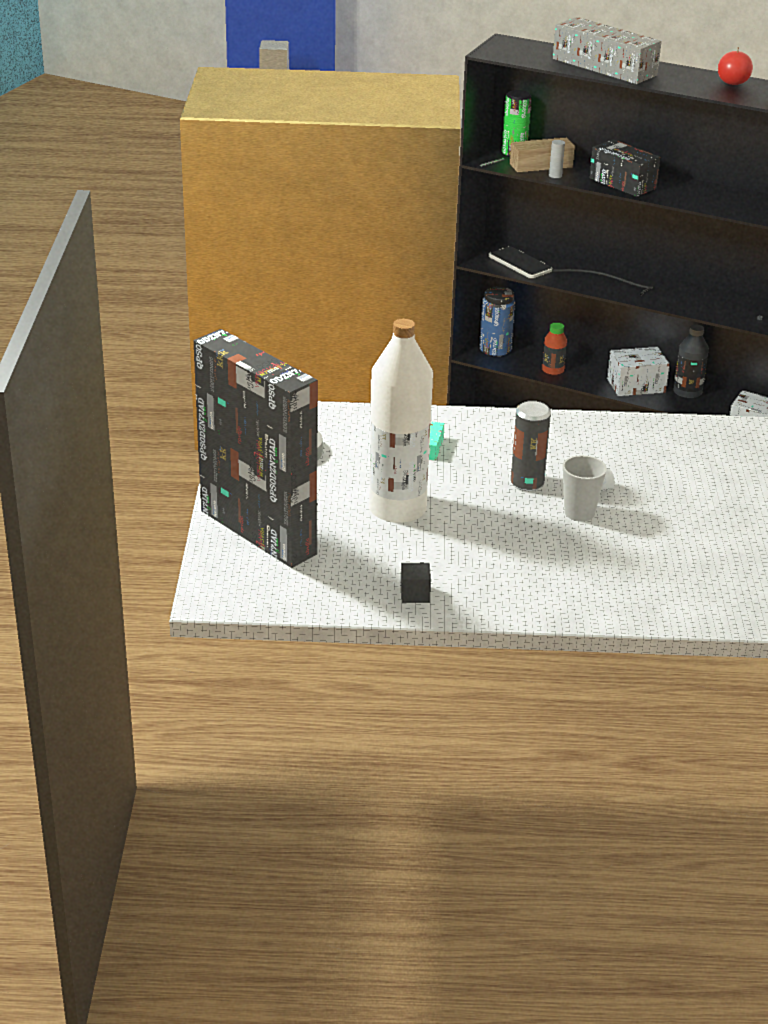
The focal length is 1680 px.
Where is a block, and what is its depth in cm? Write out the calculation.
Position in the image: (415, 583)
Opposite edges: (415, 563), (415, 602)
Size in pixels = 602 - 563 = 39 px
True size ≈ 5.4 cm
Depth = focal length · true size / size in pixels = 1680 · 5.4 / 39 = 232.6 cm
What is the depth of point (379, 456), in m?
2.459
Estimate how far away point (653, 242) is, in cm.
363.9
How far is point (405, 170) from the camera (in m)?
3.917
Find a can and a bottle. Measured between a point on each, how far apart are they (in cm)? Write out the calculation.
Can: pixel (530, 445), depth ≈ 254.0 cm
Bottle: pixel (400, 428), depth ≈ 241.9 cm
Gap across the image ≈ 19.9 cm
Depth gap = 254.0 - 241.9 = 12.1 cm
Straight-line distance = √(gap across the image² + depth gap²) = √(19.9² + 12.1²) = 23.3 cm
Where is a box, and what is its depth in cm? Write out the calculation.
Position in the image: (257, 446)
Opposite edges: (254, 347), (263, 550)
Size in pixels = √((263 - 254)² + (550 - 347)²) = 203 px
True size ≈ 30.2 cm
Depth = focal length · true size / size in pixels = 1680 · 30.2 / 203 = 249.9 cm
